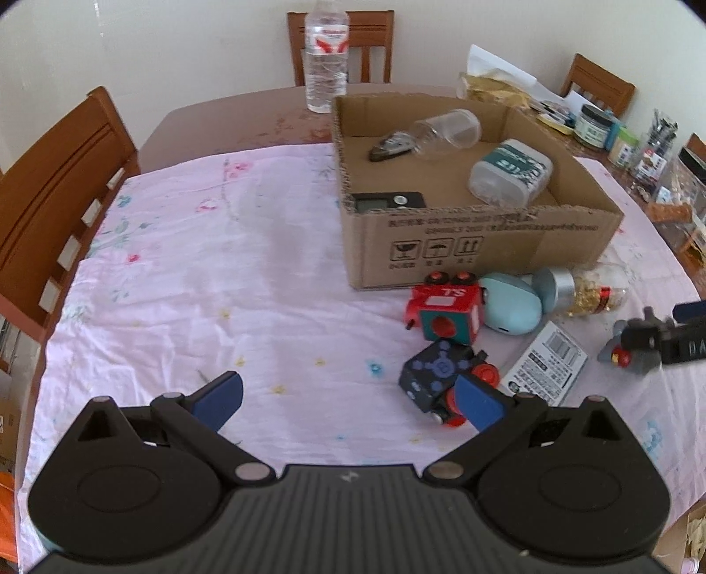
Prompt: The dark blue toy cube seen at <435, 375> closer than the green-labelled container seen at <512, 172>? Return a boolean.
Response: True

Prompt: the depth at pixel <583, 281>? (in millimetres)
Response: Looks like 212 mm.

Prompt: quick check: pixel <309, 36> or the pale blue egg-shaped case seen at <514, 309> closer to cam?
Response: That's the pale blue egg-shaped case seen at <514, 309>.

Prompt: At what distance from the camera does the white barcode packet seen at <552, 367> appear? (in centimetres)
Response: The white barcode packet seen at <552, 367> sits about 20.2 cm away.

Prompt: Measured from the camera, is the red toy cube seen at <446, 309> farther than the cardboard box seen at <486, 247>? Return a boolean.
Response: False

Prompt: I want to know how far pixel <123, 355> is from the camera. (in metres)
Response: Close to 0.210 m.

